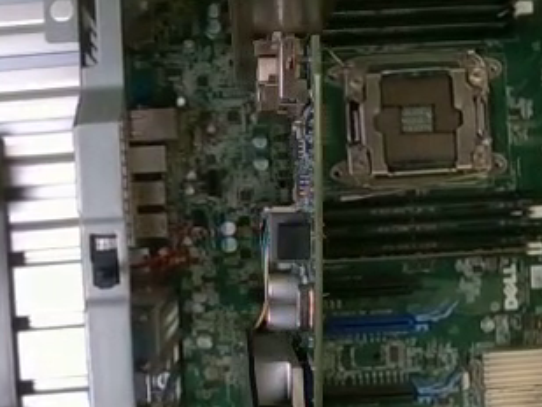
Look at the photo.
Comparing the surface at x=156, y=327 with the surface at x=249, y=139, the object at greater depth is the surface at x=249, y=139.
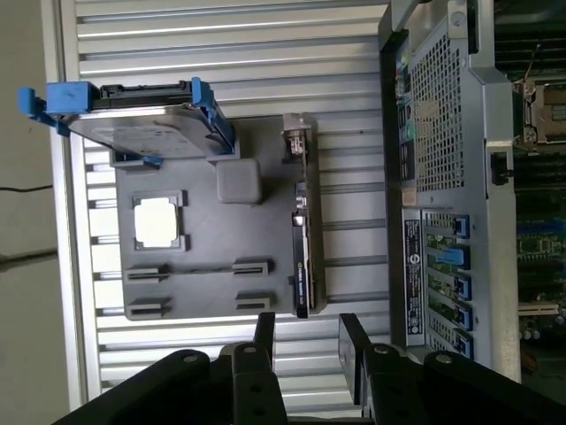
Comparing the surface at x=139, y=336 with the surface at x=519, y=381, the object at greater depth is the surface at x=139, y=336.
